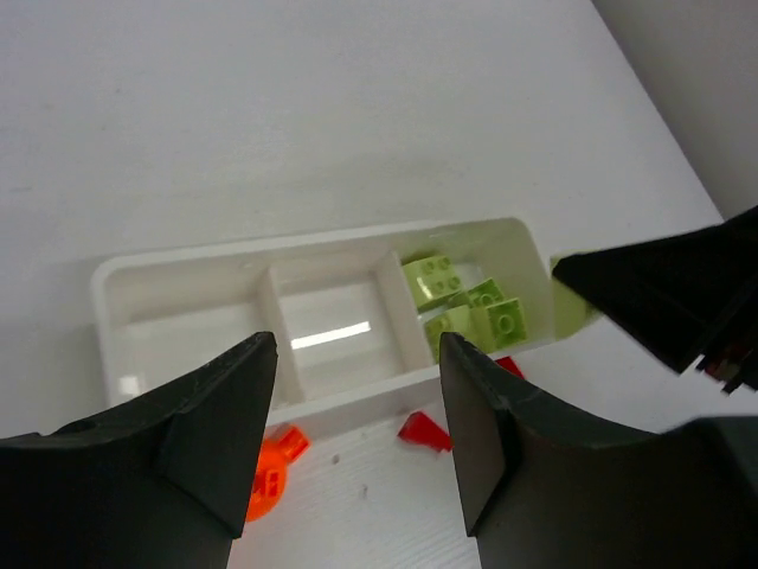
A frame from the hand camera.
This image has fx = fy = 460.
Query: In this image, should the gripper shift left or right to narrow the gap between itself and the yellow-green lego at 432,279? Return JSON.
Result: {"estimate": "right"}
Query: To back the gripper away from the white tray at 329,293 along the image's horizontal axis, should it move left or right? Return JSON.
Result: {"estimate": "right"}
